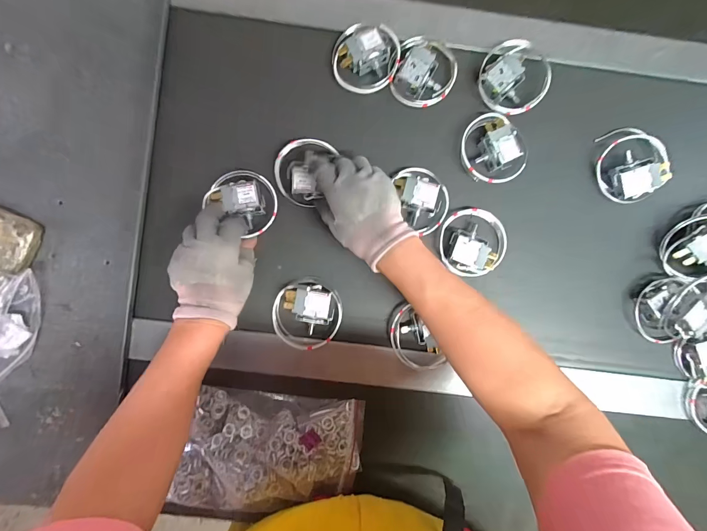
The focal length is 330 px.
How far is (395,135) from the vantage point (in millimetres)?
544

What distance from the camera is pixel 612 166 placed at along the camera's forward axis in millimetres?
425

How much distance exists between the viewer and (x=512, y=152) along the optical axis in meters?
0.406

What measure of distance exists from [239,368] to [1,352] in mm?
262

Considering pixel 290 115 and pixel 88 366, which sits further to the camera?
pixel 290 115

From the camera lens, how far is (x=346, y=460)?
1.280 ft

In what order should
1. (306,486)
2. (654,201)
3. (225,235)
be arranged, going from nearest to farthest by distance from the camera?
(225,235) < (306,486) < (654,201)

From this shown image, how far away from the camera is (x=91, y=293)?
0.392 m

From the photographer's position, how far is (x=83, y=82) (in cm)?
40.0

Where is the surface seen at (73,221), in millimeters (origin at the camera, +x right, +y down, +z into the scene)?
(-333, -53, 396)

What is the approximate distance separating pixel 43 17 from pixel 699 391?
36.75 inches

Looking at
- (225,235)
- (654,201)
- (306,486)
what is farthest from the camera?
(654,201)

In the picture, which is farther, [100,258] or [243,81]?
[243,81]

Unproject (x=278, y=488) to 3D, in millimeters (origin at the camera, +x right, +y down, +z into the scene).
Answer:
(-89, 267, 398)

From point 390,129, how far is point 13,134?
491mm

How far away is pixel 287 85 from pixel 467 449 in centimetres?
58.3

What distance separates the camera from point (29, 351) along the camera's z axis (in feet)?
1.253

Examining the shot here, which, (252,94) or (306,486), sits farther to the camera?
(252,94)

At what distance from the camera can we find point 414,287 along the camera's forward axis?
1.042 feet

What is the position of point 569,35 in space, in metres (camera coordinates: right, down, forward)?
(0.281, -0.299, 0.432)

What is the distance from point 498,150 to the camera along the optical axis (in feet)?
1.335

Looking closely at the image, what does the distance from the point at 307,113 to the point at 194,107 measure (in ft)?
0.561

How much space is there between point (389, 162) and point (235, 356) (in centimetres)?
38.6
